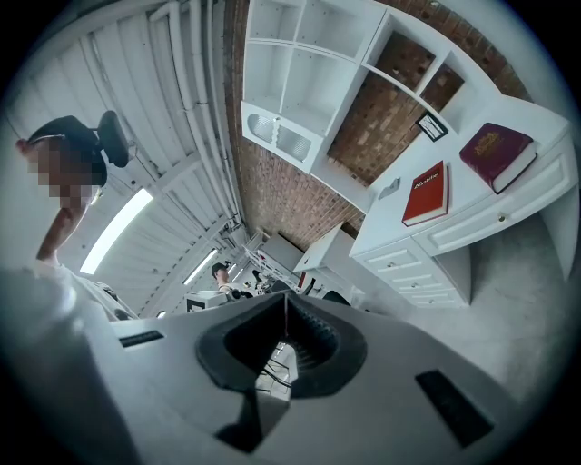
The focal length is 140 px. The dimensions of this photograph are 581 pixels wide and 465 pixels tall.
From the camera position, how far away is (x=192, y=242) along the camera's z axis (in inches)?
110.85

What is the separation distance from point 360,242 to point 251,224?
128.90 inches

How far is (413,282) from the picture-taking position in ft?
1.838

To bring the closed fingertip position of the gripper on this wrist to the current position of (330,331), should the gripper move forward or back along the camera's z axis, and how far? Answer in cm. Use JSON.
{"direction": "back", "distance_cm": 4.3}

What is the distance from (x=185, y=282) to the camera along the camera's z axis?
2.918 metres

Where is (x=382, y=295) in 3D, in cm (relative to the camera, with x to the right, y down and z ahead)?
(93.1, 66.0, 114.5)

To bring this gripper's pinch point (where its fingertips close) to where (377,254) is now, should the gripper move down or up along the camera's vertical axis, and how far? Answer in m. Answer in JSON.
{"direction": "down", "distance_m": 0.069}

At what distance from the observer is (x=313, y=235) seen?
7.246 feet

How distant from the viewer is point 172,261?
254.5 centimetres

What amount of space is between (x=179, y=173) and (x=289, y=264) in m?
2.419

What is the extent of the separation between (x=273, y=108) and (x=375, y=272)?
1208 millimetres

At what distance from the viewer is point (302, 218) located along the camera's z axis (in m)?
2.021

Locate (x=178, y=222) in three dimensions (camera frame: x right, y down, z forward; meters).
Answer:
(-2.034, -0.141, 2.111)

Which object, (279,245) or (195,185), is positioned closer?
(195,185)

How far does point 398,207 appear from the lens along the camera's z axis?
1.831 ft

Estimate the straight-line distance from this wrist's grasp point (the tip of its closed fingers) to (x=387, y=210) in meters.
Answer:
0.777

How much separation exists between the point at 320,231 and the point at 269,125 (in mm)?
1520

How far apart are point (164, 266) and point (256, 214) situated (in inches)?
94.79

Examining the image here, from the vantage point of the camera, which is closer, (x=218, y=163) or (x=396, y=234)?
(x=396, y=234)

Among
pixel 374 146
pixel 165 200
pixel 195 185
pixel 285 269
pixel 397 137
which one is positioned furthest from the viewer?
pixel 285 269

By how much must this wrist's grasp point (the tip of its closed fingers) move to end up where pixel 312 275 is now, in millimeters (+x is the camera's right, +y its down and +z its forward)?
(357, 642, 1898)

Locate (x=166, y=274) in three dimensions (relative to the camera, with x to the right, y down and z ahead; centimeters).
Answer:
(-294.5, 107.8, 255.1)

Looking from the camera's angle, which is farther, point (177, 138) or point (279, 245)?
point (279, 245)

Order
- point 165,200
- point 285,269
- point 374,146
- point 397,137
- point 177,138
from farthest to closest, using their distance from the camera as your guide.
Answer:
point 285,269 → point 165,200 → point 177,138 → point 374,146 → point 397,137

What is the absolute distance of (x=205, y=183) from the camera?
2132 mm

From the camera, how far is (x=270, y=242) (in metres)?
2.845

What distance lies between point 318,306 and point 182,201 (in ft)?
8.683
